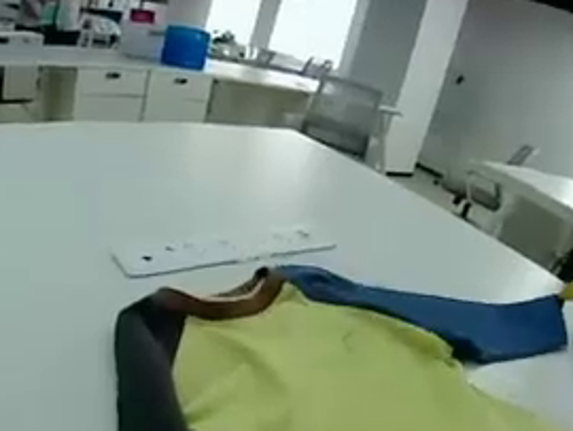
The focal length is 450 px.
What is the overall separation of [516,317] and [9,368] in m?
0.585

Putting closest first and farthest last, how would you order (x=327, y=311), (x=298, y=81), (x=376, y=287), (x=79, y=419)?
(x=79, y=419) < (x=327, y=311) < (x=376, y=287) < (x=298, y=81)

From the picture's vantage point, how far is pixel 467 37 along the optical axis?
4.887 meters

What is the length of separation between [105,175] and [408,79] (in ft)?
13.874

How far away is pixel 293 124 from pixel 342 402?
9.498 feet

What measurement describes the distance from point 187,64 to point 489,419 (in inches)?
102.80

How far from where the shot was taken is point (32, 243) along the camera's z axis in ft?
1.367

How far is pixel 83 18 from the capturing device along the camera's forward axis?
16.563ft

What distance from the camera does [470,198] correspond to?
10.317ft

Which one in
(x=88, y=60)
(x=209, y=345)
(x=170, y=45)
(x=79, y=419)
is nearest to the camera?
(x=79, y=419)

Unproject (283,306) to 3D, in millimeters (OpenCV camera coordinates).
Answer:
(-3, 86, 418)

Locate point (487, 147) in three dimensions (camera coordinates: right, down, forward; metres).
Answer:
(2.341, -0.852, 4.862)

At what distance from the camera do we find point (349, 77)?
4802mm

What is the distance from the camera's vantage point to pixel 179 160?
2.570ft

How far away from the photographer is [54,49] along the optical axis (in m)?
2.448

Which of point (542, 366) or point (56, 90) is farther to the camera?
point (56, 90)

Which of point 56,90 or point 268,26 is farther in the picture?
point 268,26

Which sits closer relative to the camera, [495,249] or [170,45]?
[495,249]

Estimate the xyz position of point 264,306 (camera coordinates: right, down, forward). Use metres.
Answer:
(-0.021, 0.084, 0.407)

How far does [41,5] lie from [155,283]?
588.1cm

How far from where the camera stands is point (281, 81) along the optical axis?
10.358 feet

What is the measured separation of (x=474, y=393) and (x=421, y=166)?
5172 mm

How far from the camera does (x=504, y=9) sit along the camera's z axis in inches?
178.95
